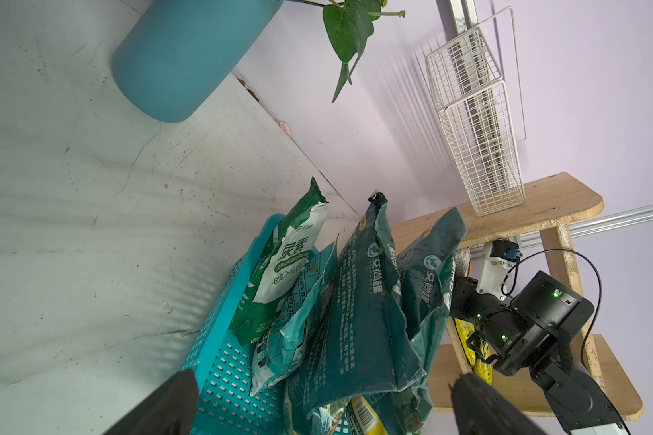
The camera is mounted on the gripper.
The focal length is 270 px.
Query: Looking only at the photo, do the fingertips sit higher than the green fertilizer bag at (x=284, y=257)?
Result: No.
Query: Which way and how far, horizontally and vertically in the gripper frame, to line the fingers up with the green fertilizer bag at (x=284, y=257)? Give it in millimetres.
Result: You'd move 49 millimetres left and 65 millimetres down.
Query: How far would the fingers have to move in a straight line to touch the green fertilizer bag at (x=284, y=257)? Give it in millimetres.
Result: 206 millimetres from the fingertips.
